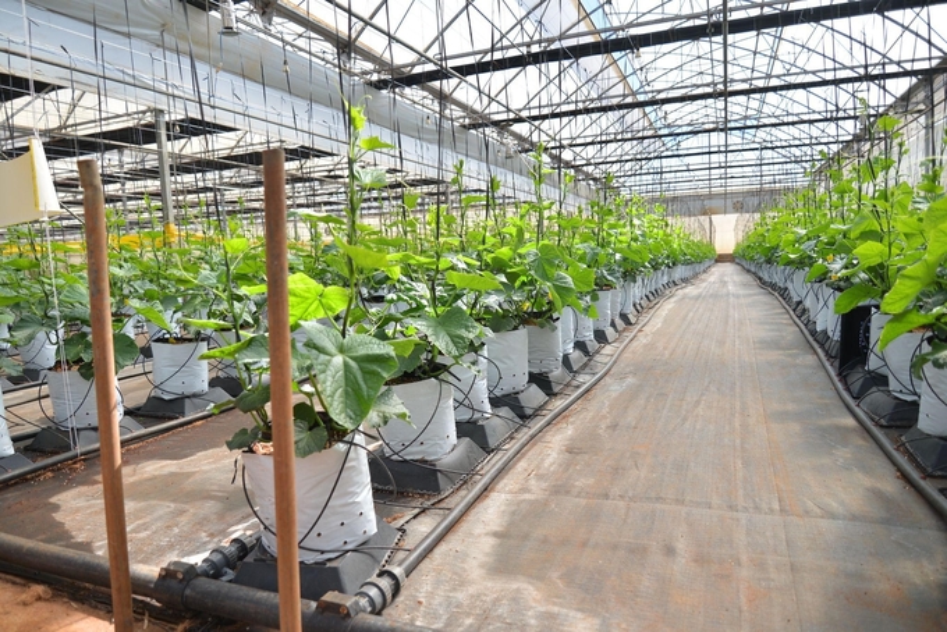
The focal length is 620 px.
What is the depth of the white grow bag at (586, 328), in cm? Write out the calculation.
Endpoints: (578, 312), (578, 341)
True size ≈ 21.3 cm
Size in pixels = 341 − 312 = 29 px
Depth = focal length × true size ÷ size in pixels = 620 × 21.3 ÷ 29 = 455.4 cm
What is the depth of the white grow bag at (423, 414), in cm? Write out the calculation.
Endpoints: (426, 379), (426, 461)
True size ≈ 28.4 cm
Size in pixels = 461 − 379 = 82 px
Depth = focal length × true size ÷ size in pixels = 620 × 28.4 ÷ 82 = 214.7 cm
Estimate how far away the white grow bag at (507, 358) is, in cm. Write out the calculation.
Endpoints: (506, 331), (509, 394)
True size ≈ 30.2 cm
Size in pixels = √((509 − 506)² + (394 − 331)²) = 63 px
Depth = focal length × true size ÷ size in pixels = 620 × 30.2 ÷ 63 = 297.2 cm
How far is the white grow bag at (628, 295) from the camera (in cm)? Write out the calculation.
Endpoints: (628, 281), (627, 314)
True size ≈ 34.7 cm
Size in pixels = √((628 − 627)² + (314 − 281)²) = 33 px
Depth = focal length × true size ÷ size in pixels = 620 × 34.7 ÷ 33 = 651.9 cm
